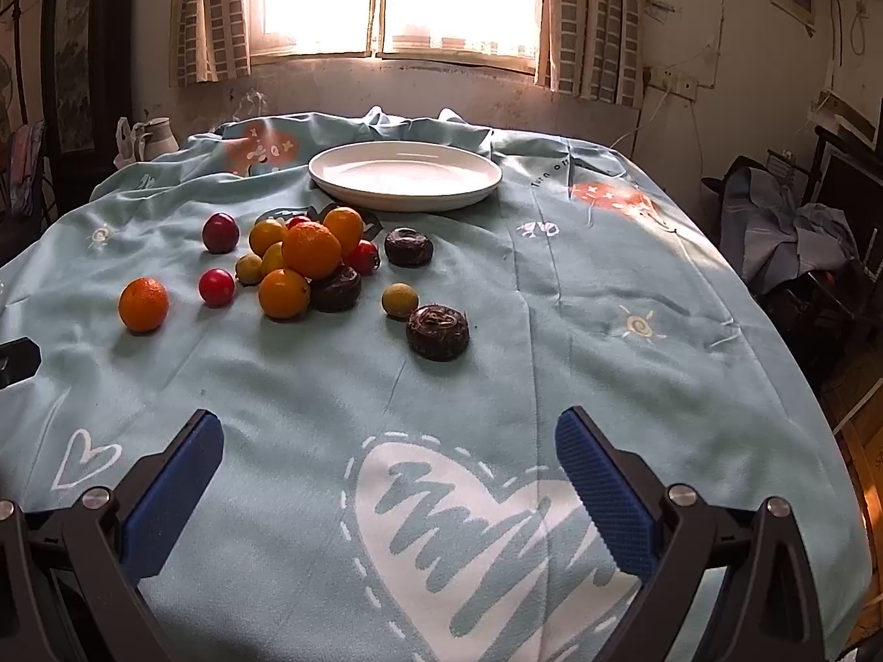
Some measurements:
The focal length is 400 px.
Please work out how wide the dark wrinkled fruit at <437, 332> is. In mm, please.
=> approximately 42 mm
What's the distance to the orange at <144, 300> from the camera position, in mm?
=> approximately 267 mm
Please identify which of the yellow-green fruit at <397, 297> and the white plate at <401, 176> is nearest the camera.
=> the yellow-green fruit
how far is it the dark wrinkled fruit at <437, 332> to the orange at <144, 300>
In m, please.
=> approximately 0.222 m
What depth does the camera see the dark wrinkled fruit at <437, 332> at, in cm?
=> approximately 26.4 cm
